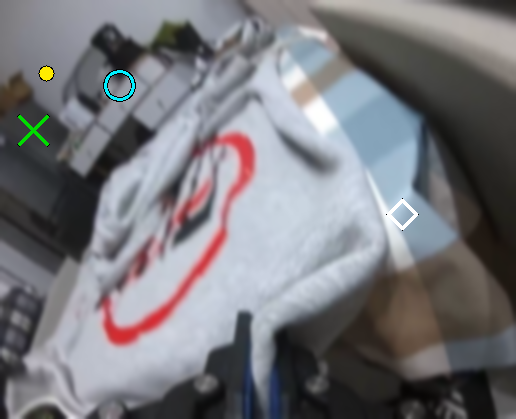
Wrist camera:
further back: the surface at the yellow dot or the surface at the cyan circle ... the surface at the yellow dot
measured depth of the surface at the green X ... 5.7 feet
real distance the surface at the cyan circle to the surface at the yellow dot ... 3.0 feet
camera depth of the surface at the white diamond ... 0.5 feet
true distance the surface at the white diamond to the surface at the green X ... 7.8 feet
